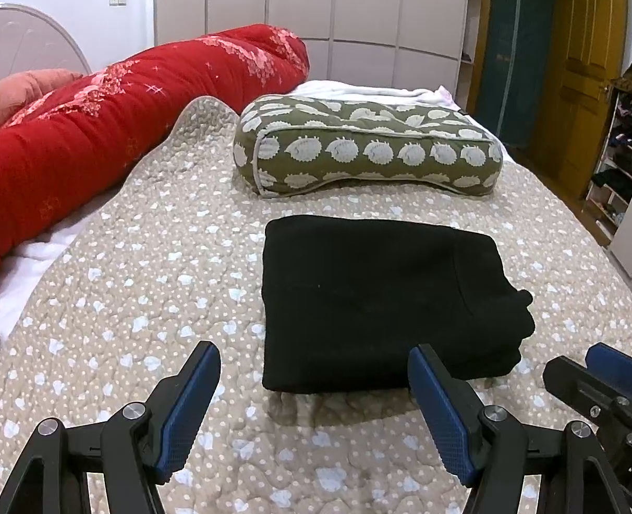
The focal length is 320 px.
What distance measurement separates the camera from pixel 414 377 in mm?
108

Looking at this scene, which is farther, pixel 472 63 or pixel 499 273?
pixel 472 63

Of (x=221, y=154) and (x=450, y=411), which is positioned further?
(x=221, y=154)

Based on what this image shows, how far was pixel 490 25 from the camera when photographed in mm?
2044

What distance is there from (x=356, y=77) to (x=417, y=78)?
40.6 cm

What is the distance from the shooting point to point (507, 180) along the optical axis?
559 mm

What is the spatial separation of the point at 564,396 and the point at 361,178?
1.281 ft

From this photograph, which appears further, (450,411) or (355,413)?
(355,413)

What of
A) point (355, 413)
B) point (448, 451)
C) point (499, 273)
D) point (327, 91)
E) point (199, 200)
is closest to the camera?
point (448, 451)

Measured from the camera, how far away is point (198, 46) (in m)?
0.60

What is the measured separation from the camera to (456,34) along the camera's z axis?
157.8 cm

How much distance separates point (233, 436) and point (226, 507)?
0.165 feet

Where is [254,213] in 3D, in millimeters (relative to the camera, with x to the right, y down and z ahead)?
(-79, -56, 404)

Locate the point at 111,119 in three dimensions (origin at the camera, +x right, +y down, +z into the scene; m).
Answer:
(-0.312, -0.216, 0.391)

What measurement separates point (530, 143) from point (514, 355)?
11.477 feet

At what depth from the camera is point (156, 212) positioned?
0.40m

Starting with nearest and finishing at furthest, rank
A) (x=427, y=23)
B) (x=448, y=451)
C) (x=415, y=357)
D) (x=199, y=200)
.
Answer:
1. (x=448, y=451)
2. (x=415, y=357)
3. (x=199, y=200)
4. (x=427, y=23)

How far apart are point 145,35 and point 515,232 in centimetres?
244.8

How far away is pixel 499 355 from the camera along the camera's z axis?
20.2 cm

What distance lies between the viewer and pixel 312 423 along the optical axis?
0.639 feet

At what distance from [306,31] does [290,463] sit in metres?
2.20

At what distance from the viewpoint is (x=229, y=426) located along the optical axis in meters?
0.19

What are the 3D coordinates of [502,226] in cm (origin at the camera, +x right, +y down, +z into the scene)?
(26.8, -4.7, 40.8)
